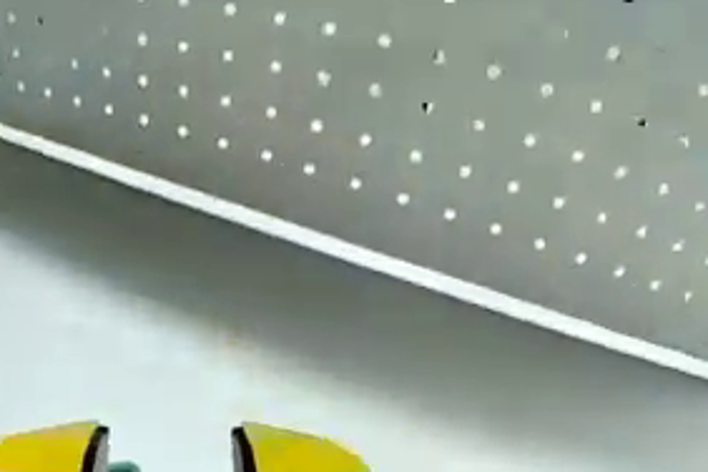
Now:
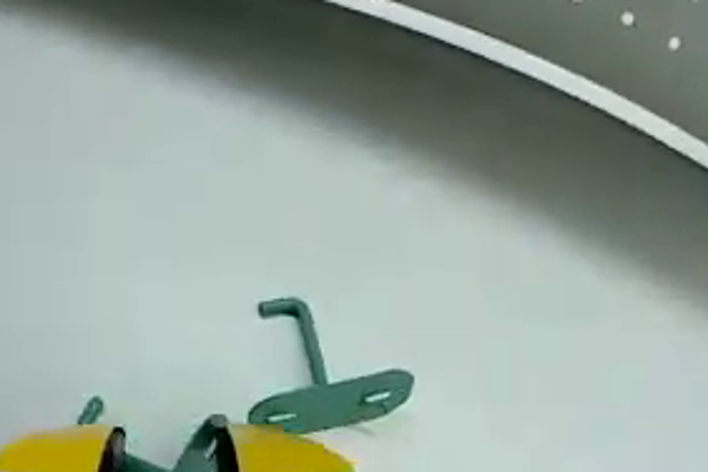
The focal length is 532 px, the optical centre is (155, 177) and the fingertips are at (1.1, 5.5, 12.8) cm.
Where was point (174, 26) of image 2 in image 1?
[56, 228]
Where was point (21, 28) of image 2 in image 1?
out of view
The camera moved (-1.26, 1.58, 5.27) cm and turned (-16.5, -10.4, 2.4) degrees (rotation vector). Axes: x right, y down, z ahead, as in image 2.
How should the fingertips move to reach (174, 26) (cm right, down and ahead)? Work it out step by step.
Match in image 1: (56, 228)
Lens distortion: too large to triangulate
Depth by eye ≈ 26.2 cm
Right of the camera ≈ 1.0 cm
Down from the camera ≈ -7.7 cm
Offset = (right, down, depth) - fingertips = (1.0, -7.7, 26.2) - (1.1, 5.5, 12.8) = (-0.1, -13.2, 13.4) cm
If I closed now, would that point be between the fingertips? no
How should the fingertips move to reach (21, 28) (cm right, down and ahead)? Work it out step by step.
Match in image 1: out of view, so can't triangulate
Depth by eye ≈ 28.6 cm
Right of the camera ≈ -7.6 cm
Down from the camera ≈ -8.4 cm
Offset = (right, down, depth) - fingertips = (-7.6, -8.4, 28.6) - (1.1, 5.5, 12.8) = (-8.7, -13.9, 15.8) cm
If I closed now, would that point be between the fingertips? no
